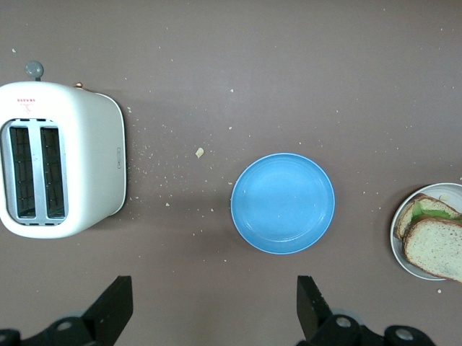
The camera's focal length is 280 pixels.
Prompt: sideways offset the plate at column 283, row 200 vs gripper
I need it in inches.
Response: I'd say 4.3 in right.

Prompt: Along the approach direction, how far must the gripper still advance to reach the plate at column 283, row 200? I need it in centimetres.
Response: Around 38.7 cm forward.

